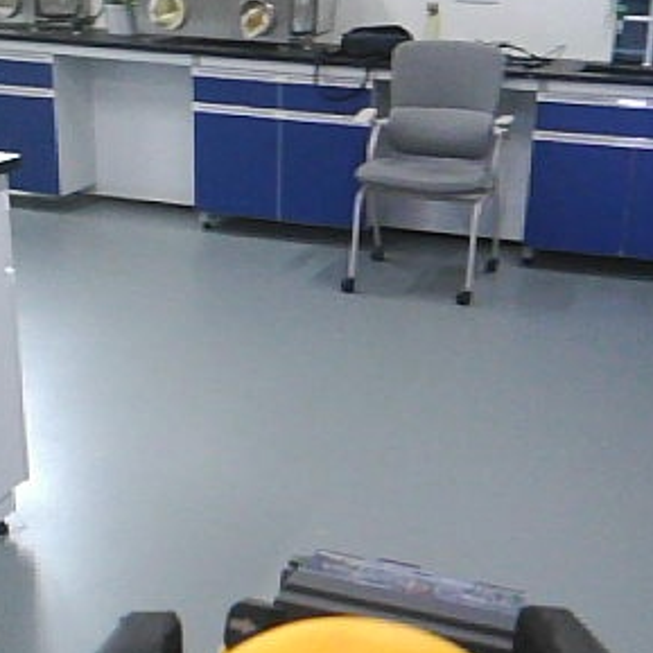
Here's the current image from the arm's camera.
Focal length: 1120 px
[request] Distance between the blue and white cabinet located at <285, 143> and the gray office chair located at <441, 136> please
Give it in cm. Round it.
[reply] 72 cm
